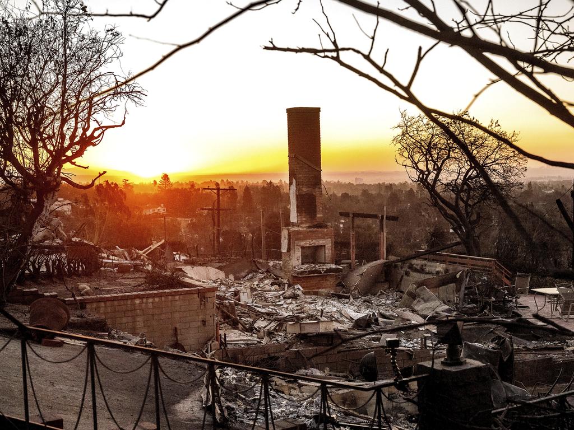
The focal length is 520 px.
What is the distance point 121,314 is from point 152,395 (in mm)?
4398

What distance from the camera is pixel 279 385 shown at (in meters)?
9.41

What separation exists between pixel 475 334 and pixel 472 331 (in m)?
0.13

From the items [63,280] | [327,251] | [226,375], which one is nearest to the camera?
[226,375]

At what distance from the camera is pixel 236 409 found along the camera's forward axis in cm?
775

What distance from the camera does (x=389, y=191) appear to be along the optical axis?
5634cm

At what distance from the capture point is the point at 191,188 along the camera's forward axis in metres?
43.3

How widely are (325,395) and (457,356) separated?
1121mm

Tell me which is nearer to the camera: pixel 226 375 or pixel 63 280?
pixel 226 375

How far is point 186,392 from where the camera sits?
8266mm

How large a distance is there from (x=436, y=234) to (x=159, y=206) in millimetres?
20689

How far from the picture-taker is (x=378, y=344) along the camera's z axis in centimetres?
1233

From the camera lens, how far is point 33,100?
11852 millimetres

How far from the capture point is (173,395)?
26.4 feet

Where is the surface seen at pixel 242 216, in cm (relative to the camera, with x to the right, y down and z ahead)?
(-357, 11, 4206)

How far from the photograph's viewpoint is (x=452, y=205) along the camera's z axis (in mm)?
22312

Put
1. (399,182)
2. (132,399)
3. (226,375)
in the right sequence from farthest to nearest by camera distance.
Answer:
(399,182) → (226,375) → (132,399)

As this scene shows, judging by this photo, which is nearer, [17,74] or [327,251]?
[17,74]

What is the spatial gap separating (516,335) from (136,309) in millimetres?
9571

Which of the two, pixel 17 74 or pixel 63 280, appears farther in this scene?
pixel 63 280

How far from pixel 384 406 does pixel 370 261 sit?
1601cm

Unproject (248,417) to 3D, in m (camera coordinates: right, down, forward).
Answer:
(-0.55, 2.93, 7.49)

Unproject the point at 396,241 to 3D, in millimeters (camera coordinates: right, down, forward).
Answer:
(6746, 1639, 31938)
